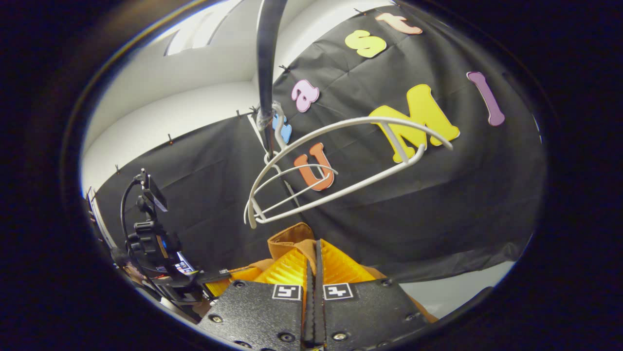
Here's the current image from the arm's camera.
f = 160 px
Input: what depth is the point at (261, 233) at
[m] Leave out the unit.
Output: 1.148
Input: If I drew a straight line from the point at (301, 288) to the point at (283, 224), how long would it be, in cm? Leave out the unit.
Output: 117.9
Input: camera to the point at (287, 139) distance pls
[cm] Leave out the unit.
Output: 112.5
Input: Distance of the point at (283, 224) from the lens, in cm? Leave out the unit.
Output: 116.9
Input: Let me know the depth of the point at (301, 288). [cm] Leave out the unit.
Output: 6.4
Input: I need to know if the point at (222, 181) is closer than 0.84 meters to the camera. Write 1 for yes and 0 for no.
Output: 0
